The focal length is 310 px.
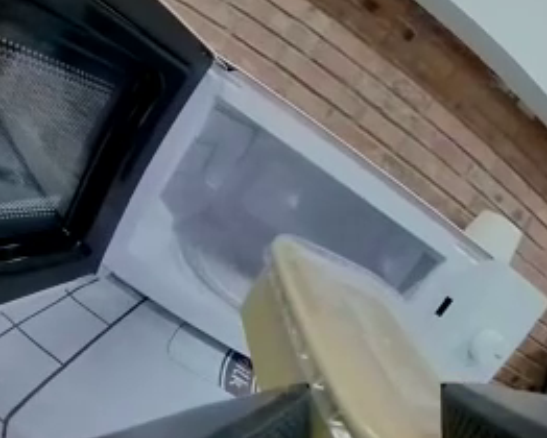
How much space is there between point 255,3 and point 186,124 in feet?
1.949

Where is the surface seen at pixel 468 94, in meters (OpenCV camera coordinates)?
(0.476, -0.329, 0.667)

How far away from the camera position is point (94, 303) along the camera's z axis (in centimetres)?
30.5

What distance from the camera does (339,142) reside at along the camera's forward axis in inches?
11.11

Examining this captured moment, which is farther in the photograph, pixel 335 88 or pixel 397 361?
pixel 335 88

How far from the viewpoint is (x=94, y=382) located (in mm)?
230

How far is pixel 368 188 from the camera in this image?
0.937ft

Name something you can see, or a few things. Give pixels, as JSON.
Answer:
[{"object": "container", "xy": [347, 388]}]

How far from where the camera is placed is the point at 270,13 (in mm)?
704

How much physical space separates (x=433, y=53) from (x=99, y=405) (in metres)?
0.881

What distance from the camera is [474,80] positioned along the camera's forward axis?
2.159ft

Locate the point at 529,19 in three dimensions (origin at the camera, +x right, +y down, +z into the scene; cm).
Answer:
(53.6, -47.1, 48.8)

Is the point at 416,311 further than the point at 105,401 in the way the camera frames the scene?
Yes

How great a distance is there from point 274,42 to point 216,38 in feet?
0.465

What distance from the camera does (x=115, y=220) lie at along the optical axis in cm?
30.4

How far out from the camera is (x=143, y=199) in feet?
1.025

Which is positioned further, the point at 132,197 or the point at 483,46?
the point at 483,46

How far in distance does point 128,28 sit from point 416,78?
69.9 cm
